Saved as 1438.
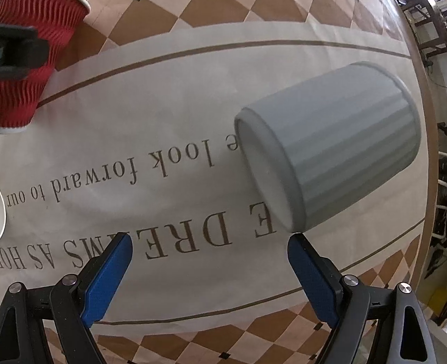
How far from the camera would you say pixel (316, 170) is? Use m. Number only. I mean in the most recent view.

0.086

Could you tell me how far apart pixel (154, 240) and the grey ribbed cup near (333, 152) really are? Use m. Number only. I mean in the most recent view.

0.144

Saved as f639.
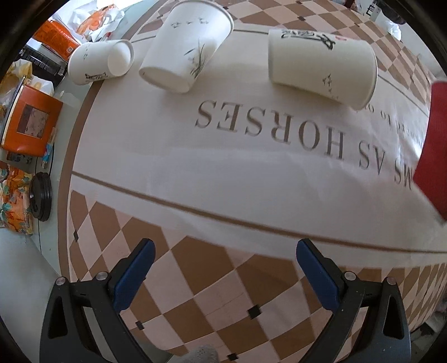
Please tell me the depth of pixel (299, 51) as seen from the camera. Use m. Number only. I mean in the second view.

0.088

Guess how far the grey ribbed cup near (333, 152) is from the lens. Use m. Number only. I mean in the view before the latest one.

0.086

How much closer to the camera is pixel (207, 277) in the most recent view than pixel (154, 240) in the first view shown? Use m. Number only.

0.022

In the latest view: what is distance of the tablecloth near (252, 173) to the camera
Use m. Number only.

0.142

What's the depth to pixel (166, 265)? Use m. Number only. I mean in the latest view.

0.147

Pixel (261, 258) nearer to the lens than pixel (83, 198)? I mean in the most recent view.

yes

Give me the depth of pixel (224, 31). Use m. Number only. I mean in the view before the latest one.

0.142

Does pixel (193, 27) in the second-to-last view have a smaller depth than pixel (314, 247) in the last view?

no

